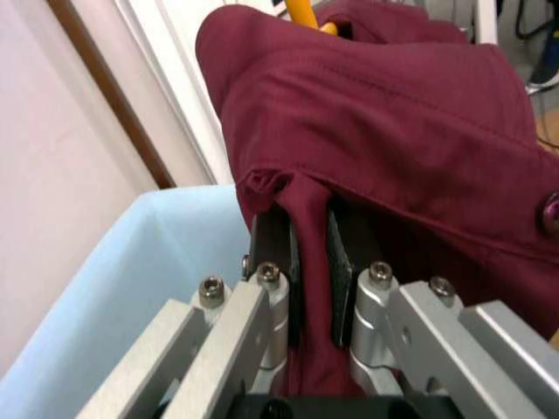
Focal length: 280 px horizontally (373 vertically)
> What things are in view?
Gripper, maroon fabric, light blue object, pale wall, part of a shoe
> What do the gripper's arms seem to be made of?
Silver metal
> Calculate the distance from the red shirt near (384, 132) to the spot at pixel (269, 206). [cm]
approximately 5.4 cm
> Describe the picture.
A robot gripper with metal arms and black fingers pinches a fold of maroon fabric, with a light blue surface to the left.
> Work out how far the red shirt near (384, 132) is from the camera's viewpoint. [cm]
approximately 11.7 cm
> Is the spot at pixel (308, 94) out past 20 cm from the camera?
no
